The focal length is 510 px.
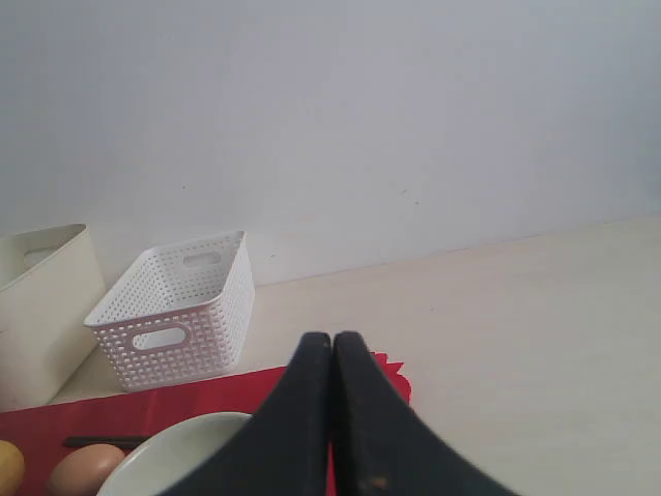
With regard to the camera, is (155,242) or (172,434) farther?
(155,242)

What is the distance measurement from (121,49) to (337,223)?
1.126 feet

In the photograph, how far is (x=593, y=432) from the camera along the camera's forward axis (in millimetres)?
389

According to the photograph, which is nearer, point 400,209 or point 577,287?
point 577,287

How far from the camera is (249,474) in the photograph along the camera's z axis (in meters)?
0.066

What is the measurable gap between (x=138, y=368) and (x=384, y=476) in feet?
1.735

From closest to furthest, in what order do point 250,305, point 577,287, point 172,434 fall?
point 172,434 < point 577,287 < point 250,305

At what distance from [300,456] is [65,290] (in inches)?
23.70

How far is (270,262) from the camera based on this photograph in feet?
2.370

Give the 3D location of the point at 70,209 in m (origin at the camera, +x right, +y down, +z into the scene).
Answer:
(-0.353, -0.052, 0.697)

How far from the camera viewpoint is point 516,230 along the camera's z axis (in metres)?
0.708

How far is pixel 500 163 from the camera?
0.669 m

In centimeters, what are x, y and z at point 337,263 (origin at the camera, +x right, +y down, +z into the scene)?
(1.0, 2.2, 72.2)

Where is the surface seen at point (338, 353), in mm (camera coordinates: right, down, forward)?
(2, 21, 103)

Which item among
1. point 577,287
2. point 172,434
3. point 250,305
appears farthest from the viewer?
point 250,305

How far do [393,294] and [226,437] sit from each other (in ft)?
0.954

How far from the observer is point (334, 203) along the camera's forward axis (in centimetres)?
68.9

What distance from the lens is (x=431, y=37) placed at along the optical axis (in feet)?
1.981

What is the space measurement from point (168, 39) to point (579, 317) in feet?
1.811

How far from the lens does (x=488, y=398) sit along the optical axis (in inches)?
17.27

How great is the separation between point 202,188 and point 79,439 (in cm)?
33.0

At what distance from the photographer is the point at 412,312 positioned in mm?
583

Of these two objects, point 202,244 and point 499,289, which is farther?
point 202,244
